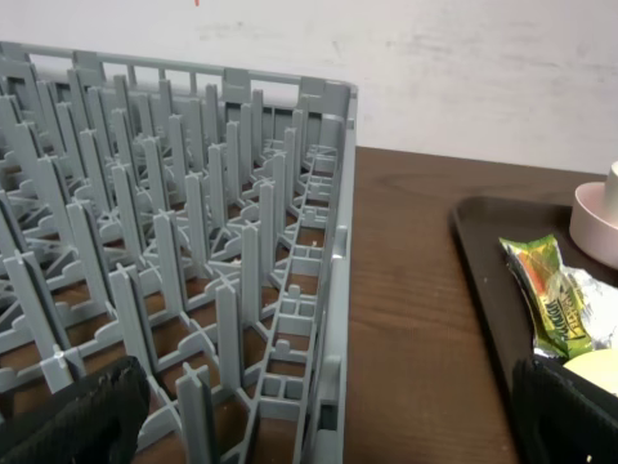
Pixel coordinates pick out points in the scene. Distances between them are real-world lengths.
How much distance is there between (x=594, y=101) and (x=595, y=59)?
54mm

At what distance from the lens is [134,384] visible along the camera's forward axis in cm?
9.3

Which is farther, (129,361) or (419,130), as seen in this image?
(419,130)

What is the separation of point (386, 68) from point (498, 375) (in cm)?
40.5

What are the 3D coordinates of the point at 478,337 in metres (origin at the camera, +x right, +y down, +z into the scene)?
(0.128, 0.079, 0.310)

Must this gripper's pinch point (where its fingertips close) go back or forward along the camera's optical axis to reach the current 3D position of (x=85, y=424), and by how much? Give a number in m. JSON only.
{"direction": "back", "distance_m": 0.020}

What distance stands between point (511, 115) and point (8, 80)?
651 mm

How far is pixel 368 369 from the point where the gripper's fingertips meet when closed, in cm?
19.8

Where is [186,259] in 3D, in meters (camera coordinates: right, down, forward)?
(-0.097, 0.022, 0.337)

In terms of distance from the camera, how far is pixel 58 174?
1.011 feet

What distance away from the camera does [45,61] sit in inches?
21.56

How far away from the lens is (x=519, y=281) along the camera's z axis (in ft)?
1.171

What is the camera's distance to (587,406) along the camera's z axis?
0.223 feet

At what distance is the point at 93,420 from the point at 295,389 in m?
0.187

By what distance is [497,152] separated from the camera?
1.922ft

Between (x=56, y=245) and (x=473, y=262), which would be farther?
(x=473, y=262)

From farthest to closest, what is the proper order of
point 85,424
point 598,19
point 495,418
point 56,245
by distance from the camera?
point 598,19 > point 56,245 > point 495,418 > point 85,424

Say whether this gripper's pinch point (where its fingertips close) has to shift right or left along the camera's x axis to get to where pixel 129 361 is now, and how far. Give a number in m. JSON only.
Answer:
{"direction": "left", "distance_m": 0.042}

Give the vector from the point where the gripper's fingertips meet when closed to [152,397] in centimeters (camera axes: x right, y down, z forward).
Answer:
(-9.3, 6.2, 14.8)

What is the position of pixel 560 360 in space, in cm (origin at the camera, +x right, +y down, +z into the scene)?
(18.1, 9.2, 29.0)

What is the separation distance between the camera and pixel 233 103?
0.532 meters

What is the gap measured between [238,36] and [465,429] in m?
0.501

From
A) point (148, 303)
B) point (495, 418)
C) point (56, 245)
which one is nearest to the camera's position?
point (495, 418)

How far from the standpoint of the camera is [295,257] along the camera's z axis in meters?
0.348

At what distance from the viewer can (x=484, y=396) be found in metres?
0.268

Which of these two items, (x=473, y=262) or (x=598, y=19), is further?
(x=598, y=19)

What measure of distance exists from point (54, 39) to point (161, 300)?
1.473 feet
